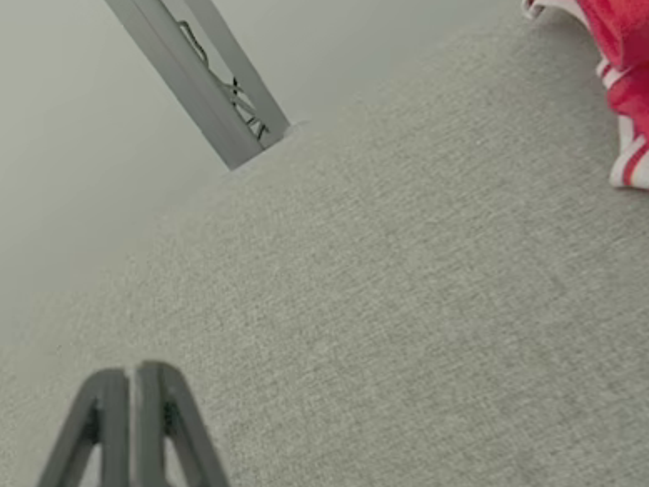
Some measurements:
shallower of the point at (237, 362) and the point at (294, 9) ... the point at (237, 362)
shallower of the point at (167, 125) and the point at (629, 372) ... the point at (629, 372)
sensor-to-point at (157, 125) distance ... 72.4 cm
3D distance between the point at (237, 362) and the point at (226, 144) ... 48.5 cm
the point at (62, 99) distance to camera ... 69.6 cm
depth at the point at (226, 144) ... 75.2 cm
